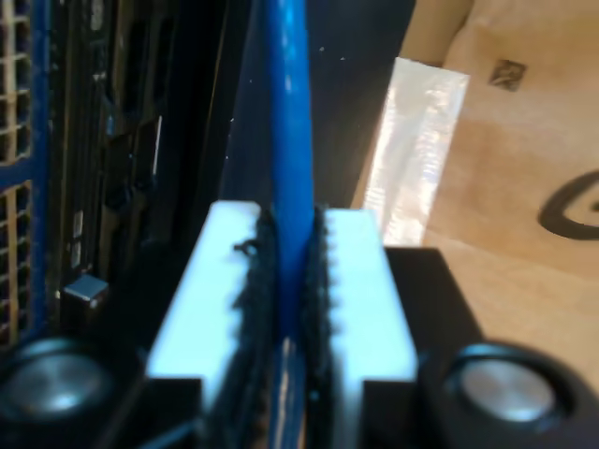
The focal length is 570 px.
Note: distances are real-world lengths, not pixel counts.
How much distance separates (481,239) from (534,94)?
113mm

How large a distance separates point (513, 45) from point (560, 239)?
14.3cm

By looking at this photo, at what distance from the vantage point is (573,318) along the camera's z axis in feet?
1.43

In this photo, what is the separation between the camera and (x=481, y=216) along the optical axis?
1.409ft

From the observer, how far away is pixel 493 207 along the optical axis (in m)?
0.42

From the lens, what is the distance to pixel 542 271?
1.412 ft

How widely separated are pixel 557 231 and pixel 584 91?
10.0 centimetres

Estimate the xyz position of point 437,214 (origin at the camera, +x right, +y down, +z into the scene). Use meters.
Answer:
(0.101, -0.006, 0.440)

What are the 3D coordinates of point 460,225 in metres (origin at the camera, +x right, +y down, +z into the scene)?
(0.118, 0.003, 0.437)

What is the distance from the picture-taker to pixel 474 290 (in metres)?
0.45

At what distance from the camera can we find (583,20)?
37.0 centimetres

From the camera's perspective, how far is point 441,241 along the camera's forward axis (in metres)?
0.45

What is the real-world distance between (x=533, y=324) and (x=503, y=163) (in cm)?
13.2

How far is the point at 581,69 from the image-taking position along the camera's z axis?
0.38 metres

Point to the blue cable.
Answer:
[288,112]
